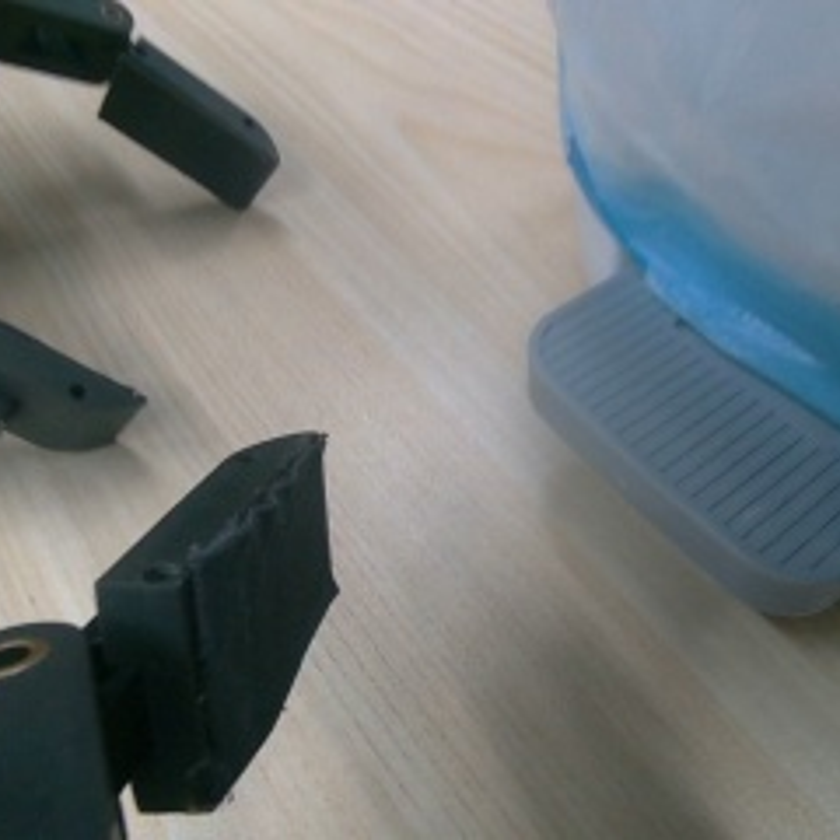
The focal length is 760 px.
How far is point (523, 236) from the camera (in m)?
0.201
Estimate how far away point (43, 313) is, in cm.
18.6
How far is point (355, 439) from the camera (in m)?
0.164
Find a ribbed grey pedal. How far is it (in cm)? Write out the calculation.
Location: (722, 460)
Edge pixels: (648, 515), (753, 375)
Apparent span = √((753 − 648)² + (515 − 375)²) = 175 px
Physical span ≈ 3.2 cm
Distance from the camera = focal length × physical span ÷ apparent span = 760 × 3.2 ÷ 175 = 13.9 cm
